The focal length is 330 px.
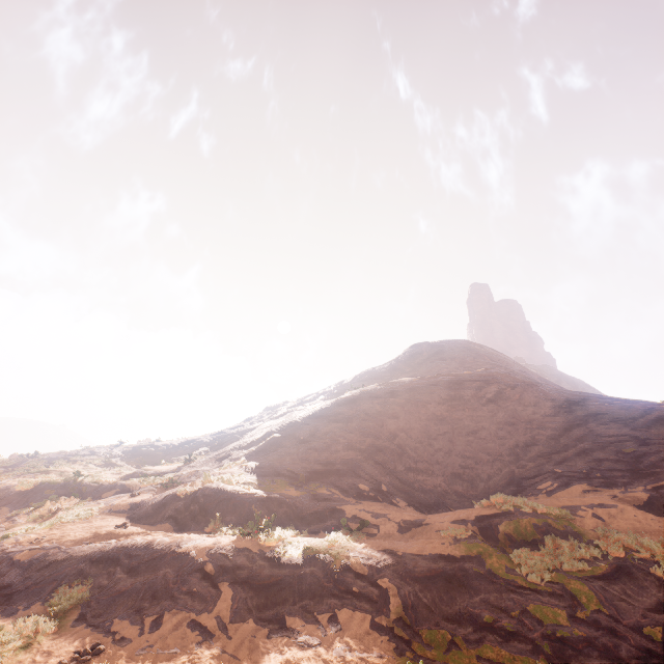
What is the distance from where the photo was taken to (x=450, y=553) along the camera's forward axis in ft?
21.6

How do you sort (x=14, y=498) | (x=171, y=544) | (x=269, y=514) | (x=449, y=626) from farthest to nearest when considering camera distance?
(x=14, y=498), (x=269, y=514), (x=171, y=544), (x=449, y=626)

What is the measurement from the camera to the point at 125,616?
585 cm

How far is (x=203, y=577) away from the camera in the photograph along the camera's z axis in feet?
21.4

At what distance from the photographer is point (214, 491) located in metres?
10.8

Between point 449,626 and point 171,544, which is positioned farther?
point 171,544

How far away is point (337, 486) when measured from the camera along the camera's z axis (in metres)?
11.8

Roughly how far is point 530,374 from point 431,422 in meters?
21.0

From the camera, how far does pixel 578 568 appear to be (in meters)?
5.97

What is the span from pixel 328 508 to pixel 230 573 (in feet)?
13.2

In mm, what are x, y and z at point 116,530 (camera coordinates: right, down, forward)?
(-6206, 5727, 9570)

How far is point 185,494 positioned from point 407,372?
79.5ft

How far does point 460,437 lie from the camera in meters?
14.9

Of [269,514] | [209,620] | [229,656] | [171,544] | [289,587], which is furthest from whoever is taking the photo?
[269,514]

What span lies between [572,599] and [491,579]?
1.18 metres

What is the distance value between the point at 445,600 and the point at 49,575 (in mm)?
8577

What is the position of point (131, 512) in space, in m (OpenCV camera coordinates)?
(-7.07, 6.34, 11.70)

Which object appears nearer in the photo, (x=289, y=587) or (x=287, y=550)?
(x=289, y=587)

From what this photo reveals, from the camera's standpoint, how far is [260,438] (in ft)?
58.0

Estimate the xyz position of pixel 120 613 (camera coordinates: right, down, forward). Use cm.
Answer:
(-379, 506, 596)

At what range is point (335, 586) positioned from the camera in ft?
19.8

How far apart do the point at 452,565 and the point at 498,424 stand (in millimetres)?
10328

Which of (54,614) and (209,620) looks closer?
(209,620)
